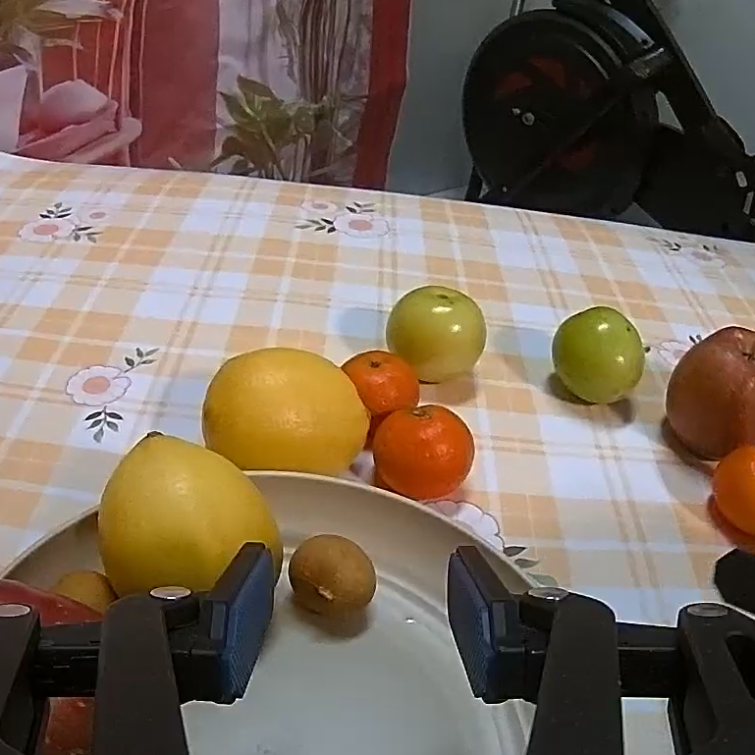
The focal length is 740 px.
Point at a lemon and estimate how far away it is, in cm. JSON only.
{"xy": [276, 407], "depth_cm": 26.2}
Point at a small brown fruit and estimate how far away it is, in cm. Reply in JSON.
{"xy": [331, 571], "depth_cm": 22.8}
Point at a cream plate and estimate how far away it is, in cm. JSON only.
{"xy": [380, 691], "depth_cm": 22.1}
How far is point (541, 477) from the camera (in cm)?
31.3
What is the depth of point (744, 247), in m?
0.556
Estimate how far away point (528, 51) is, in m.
1.364
